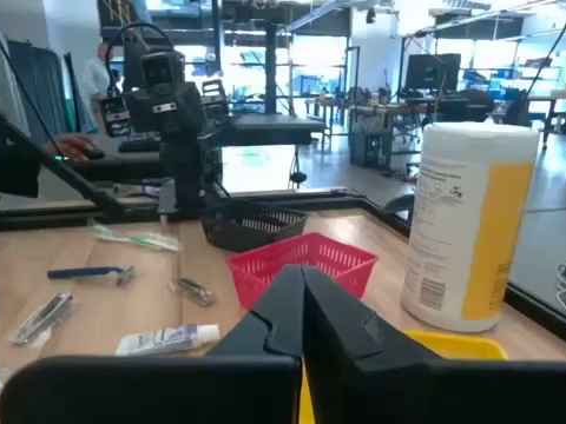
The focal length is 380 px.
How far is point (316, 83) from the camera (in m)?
5.012
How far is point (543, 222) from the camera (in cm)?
325.3
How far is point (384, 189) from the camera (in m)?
3.840
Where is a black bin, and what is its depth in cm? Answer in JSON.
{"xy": [231, 234], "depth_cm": 58.8}
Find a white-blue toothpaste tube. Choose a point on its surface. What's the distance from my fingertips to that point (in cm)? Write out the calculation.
Where the fingertips would meet: pixel (306, 278), depth ~ 10.9 cm
White-blue toothpaste tube: pixel (179, 339), depth ~ 37.0 cm
Ahead = object depth - fingertip depth = 37.0 - 10.9 = 26.1 cm
Right of the fingertips ~ -9.7 cm
Down from the fingertips ~ 10.4 cm
Straight-line distance = sqrt(ahead**2 + right**2 + down**2) = sqrt(26.1**2 + (-9.7)**2 + 10.4**2) = 29.7 cm
